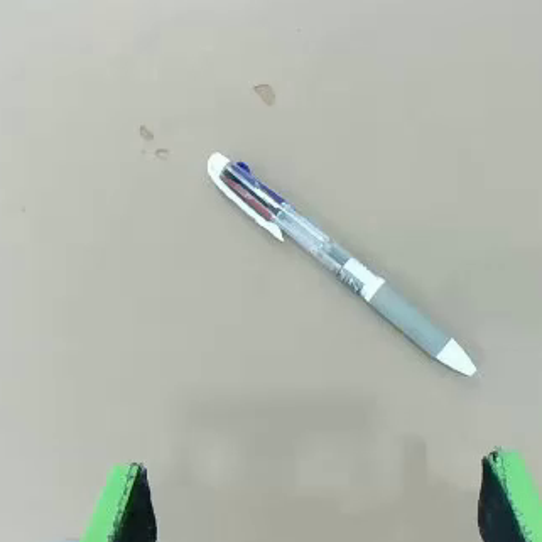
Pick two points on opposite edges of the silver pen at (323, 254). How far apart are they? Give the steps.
Real size: about 14.1 cm
Endpoints: (210, 159), (468, 376)
Apparent size = sqrt((468 - 210)^2 + (376 - 159)^2) = 337 px
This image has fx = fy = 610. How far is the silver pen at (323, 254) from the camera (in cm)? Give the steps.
Distance = focal length * real size / apparent size = 610 * 14.1 / 337 = 25.5 cm
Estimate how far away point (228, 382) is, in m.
0.25
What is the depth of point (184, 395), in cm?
25.4
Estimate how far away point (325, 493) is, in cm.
24.2
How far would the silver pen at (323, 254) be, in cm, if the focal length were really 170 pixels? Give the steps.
Distance = focal length * real size / apparent size = 170 * 14.1 / 337 = 7.1 cm
